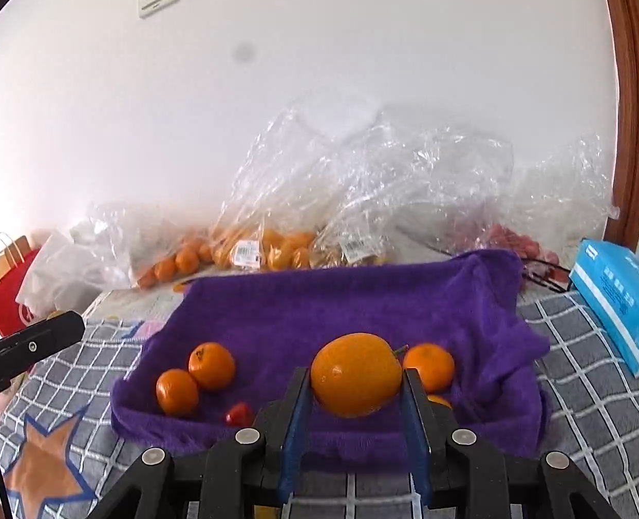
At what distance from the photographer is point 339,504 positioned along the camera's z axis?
15.8 cm

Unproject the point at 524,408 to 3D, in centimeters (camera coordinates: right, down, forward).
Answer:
(13.4, 9.6, 15.9)

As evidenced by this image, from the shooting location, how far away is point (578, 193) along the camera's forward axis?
32.4 centimetres

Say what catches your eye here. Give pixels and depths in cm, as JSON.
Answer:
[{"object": "smooth orange", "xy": [356, 375], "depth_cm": 9.9}]

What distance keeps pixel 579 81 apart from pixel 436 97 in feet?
0.871

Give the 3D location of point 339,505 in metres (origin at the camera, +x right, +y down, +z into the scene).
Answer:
(0.009, 0.155, 0.157)

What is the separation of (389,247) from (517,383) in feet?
0.739

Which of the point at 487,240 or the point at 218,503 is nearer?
the point at 218,503

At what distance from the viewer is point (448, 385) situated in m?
0.214

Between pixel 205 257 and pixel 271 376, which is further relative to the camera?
pixel 205 257

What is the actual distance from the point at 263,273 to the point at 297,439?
0.293 m

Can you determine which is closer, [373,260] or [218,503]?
[218,503]

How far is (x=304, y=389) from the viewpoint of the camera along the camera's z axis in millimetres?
101

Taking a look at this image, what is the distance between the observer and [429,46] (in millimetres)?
370

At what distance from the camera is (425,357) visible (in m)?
0.220

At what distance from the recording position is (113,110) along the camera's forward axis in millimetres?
481

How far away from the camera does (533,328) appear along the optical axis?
25.7 centimetres

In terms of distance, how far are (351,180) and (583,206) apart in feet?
1.089
